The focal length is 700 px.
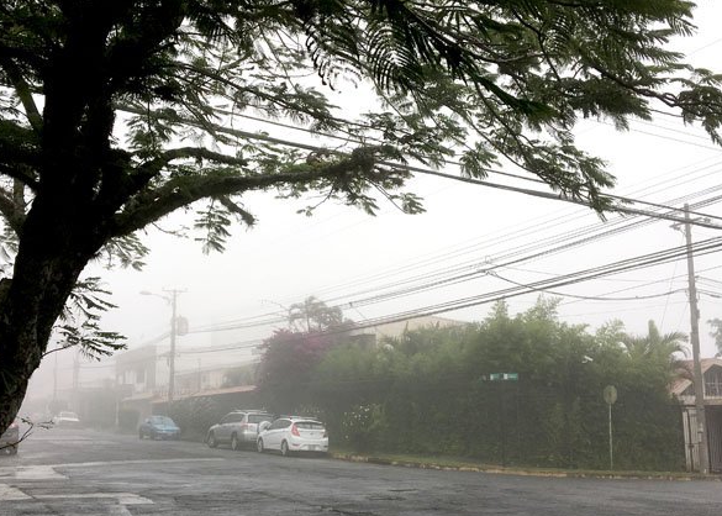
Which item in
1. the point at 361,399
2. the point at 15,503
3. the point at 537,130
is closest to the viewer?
the point at 537,130

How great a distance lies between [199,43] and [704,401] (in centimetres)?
2115

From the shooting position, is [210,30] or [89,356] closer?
[210,30]

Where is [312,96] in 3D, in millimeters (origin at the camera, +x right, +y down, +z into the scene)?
(-516, -1722, 7639)

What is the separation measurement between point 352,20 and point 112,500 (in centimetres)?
1094

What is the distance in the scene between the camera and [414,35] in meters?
2.37

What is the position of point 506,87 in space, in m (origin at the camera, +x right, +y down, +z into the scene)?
(1.00, -1.17, 4.88)

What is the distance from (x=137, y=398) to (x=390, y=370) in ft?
145

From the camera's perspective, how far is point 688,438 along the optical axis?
23085 millimetres

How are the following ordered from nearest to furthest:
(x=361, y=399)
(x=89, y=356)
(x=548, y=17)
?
(x=548, y=17)
(x=89, y=356)
(x=361, y=399)

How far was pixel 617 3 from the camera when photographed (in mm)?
3043

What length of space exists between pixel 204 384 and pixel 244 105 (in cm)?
7358

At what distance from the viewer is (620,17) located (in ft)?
10.4

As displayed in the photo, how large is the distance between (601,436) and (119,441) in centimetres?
2543

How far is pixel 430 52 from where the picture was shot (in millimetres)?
2397

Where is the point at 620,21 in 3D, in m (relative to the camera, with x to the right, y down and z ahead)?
(1.16, -1.05, 3.20)

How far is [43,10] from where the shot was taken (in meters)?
4.90

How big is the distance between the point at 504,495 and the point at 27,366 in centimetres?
985

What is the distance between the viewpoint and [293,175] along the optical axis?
8.63m

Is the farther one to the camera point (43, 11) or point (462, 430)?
point (462, 430)

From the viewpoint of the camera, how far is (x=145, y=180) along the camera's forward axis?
22.4 feet

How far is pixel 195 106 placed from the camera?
7.06 meters

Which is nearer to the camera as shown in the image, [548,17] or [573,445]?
[548,17]
